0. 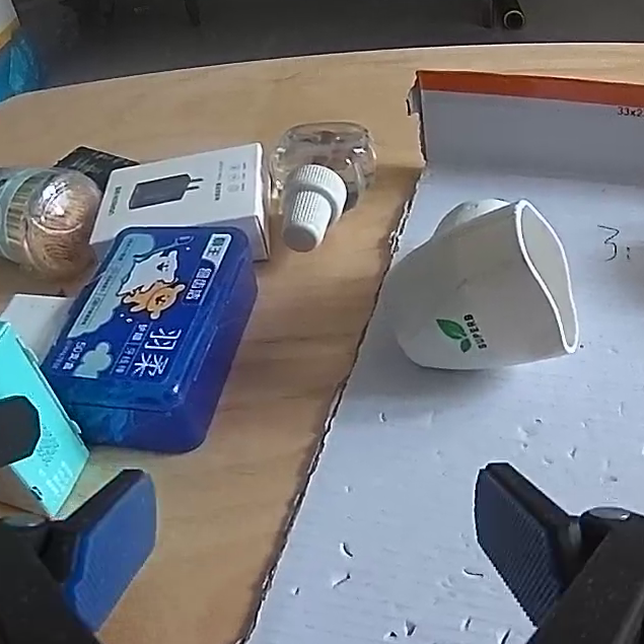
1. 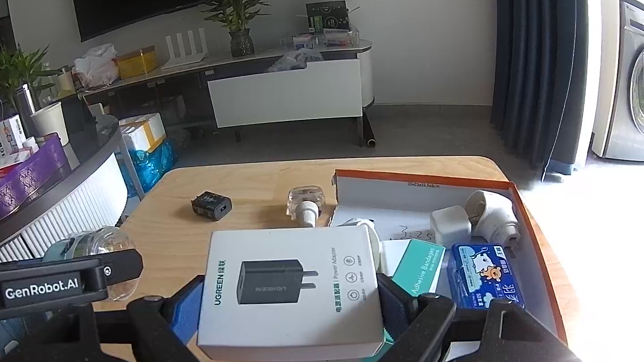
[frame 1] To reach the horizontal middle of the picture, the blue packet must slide left.
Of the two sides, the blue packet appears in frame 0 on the left.
